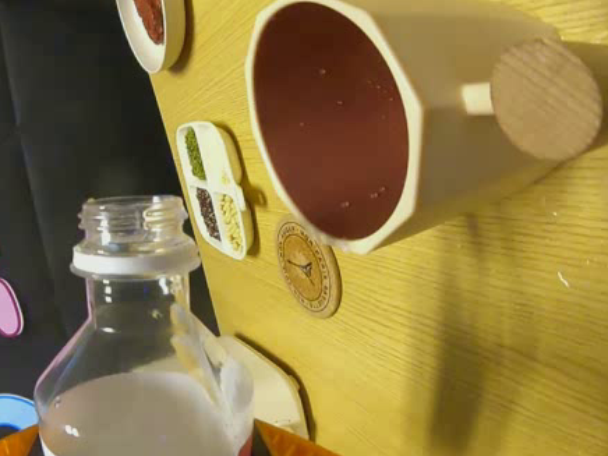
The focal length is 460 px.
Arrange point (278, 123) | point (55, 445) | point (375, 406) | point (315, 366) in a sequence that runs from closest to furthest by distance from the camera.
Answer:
point (55, 445)
point (278, 123)
point (375, 406)
point (315, 366)

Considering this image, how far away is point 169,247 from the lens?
0.11 metres

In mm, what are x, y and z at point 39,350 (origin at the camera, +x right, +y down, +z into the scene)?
(-431, 242, 646)

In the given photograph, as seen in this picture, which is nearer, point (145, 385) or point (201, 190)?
point (145, 385)

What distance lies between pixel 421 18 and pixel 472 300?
0.18 meters

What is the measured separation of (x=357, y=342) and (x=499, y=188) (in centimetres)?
23.1

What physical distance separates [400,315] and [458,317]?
5.3 centimetres

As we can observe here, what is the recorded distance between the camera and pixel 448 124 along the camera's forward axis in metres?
0.10

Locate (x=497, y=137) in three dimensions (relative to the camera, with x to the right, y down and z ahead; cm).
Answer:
(5.4, -2.7, 11.3)

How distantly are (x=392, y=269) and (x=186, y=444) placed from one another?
0.21 meters

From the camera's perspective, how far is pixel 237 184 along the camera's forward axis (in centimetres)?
42.4

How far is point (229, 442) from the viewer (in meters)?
0.10

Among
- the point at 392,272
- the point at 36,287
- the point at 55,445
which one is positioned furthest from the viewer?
the point at 36,287

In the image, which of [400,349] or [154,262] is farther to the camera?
[400,349]

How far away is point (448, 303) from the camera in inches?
9.89

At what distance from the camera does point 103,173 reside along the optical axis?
0.70 m

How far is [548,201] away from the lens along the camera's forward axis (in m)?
0.18

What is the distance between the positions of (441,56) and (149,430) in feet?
0.41

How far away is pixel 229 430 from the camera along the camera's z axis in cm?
10.5

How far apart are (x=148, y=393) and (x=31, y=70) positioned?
2.597 ft

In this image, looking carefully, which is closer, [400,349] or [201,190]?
[400,349]

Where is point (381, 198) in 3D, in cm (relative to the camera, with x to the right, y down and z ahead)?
(2.8, -1.2, 16.3)

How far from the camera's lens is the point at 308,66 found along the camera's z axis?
0.16m
